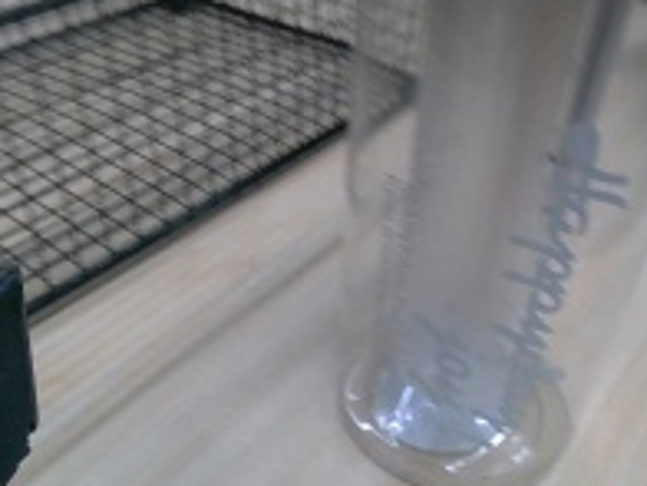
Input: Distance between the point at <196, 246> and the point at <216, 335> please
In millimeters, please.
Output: I get 52 millimetres.
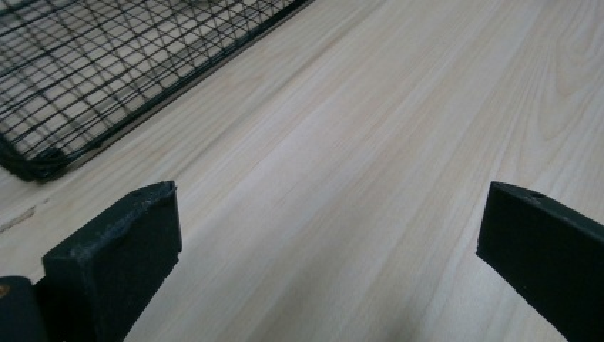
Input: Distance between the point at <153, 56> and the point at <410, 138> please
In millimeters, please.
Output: I get 198 millimetres.
